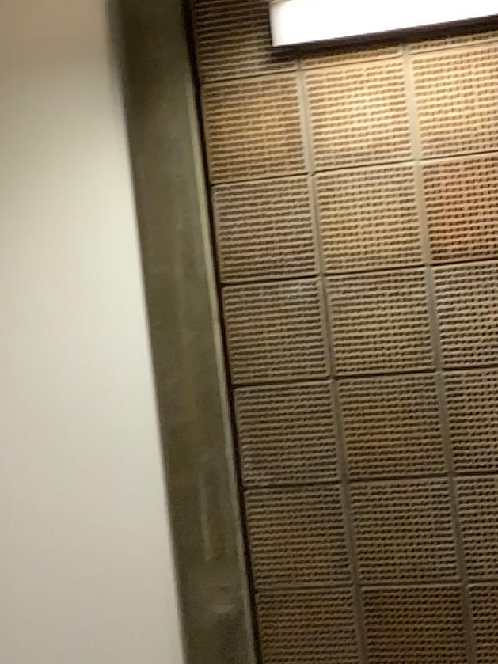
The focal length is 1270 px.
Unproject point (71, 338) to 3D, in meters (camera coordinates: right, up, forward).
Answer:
(-0.42, -0.01, 2.98)

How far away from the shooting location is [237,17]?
120 inches

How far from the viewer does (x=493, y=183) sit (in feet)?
9.72

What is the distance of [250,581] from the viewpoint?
3.18 m

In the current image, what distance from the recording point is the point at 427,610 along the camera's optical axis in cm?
310

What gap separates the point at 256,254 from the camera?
3.10 meters

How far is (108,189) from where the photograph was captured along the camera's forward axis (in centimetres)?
305

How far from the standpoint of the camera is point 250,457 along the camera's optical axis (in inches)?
124

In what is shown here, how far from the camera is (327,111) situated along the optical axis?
3031mm

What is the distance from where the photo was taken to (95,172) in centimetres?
303

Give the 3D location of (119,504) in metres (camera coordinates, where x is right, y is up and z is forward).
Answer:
(-0.31, -0.41, 3.08)
